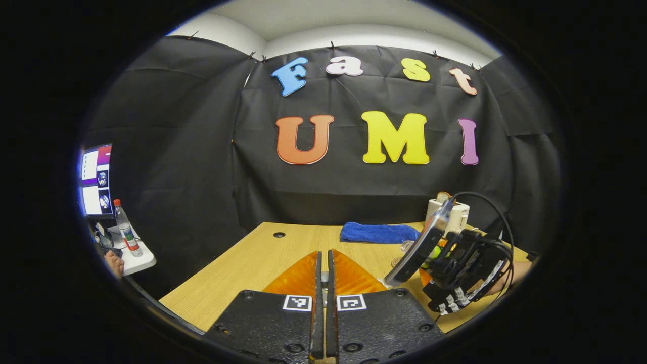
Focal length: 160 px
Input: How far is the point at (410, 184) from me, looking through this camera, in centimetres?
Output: 68.1 cm.
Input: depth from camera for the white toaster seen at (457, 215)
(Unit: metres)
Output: Roughly 0.451 m from the viewpoint.
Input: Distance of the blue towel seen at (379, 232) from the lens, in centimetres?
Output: Roughly 58.5 cm from the viewpoint.
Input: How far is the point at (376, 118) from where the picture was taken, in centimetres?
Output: Roughly 69.9 cm.
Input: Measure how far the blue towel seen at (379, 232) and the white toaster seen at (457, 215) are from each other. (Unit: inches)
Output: Somewhere around 13.1 in.
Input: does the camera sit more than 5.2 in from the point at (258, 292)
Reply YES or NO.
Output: NO
